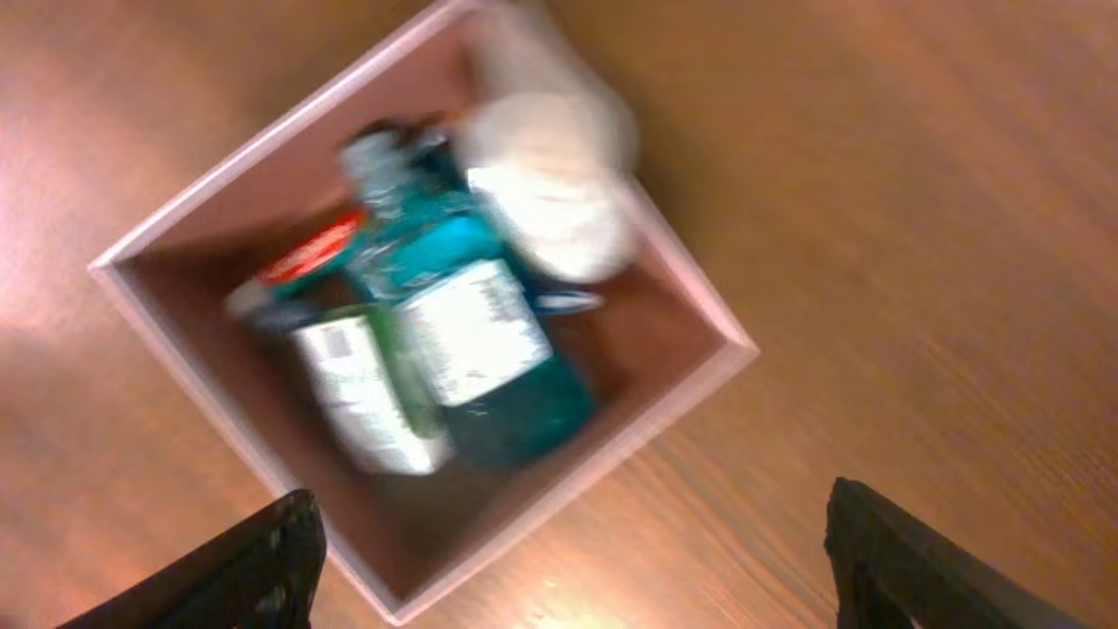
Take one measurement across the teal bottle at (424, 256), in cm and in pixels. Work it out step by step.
Real size: about 18.1 cm
Endpoints: (354, 142), (545, 451)
Size in the image = sqrt((545 - 354)^2 + (451 - 142)^2) = 363 px
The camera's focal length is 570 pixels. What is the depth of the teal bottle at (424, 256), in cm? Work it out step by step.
Distance = focal length * real size / size in the image = 570 * 18.1 / 363 = 28.4 cm
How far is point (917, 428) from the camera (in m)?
0.346
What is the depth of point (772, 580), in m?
0.339
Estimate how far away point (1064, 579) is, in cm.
35.5
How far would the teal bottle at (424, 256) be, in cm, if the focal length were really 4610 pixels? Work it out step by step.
Distance = focal length * real size / size in the image = 4610 * 18.1 / 363 = 229.9 cm
